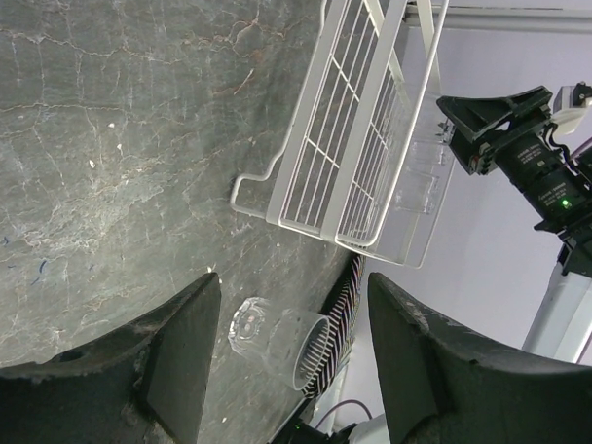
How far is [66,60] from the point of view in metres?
0.20

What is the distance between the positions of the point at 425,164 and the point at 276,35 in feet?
1.16

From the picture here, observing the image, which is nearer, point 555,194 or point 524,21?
point 555,194

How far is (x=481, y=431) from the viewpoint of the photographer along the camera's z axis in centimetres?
6.0

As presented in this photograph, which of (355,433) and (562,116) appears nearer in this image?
(562,116)

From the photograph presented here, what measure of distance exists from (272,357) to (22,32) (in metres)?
0.33

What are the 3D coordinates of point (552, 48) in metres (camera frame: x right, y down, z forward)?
(0.446, -0.302, 0.653)

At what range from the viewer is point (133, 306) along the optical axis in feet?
0.94

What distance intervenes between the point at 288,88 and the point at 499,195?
1.761 ft

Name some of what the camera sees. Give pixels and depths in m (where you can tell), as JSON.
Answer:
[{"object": "rack", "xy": [341, 139]}, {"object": "table cup", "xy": [277, 338], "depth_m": 0.396}]

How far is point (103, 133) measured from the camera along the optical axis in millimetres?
229

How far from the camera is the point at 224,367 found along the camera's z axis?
0.43m

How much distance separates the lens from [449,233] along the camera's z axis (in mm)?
799

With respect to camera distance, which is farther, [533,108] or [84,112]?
[533,108]

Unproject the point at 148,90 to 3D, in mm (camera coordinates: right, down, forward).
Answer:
(-97, -86, 249)

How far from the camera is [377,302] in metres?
0.13

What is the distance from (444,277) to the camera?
2.695 feet

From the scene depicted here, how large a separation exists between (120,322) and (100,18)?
0.20 m
